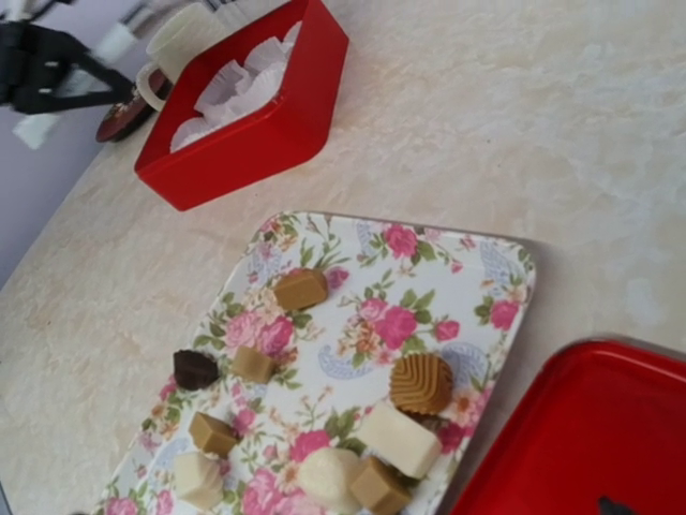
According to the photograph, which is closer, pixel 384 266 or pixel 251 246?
pixel 384 266

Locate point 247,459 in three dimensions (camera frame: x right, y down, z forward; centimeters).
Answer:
(-5.1, 11.3, 29.4)

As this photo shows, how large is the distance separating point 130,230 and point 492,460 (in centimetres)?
46.6

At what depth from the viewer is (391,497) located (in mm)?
217

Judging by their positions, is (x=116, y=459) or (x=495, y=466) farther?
(x=116, y=459)

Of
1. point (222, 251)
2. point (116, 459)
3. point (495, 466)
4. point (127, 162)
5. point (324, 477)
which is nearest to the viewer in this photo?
point (495, 466)

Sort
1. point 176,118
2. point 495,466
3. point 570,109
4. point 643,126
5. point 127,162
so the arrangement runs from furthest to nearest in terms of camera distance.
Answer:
1. point 127,162
2. point 176,118
3. point 570,109
4. point 643,126
5. point 495,466

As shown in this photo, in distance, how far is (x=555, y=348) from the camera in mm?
235

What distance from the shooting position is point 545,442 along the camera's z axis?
212 millimetres

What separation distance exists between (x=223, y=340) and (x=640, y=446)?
264mm

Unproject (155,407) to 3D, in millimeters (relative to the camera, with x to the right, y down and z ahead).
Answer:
(-121, 99, 347)

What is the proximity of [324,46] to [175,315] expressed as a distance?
26.7cm

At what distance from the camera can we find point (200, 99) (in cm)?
58.7

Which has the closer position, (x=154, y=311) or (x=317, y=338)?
(x=317, y=338)

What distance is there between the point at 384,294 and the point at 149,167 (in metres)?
0.272

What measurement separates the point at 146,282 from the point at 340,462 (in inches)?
11.88

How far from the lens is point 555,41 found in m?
0.349

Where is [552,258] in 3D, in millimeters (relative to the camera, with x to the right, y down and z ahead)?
(107, 0, 261)

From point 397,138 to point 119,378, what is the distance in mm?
288

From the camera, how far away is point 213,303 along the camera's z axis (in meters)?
0.372

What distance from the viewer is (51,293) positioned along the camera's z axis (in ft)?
1.992

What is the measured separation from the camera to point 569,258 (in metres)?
0.255

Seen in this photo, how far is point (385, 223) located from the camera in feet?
1.037
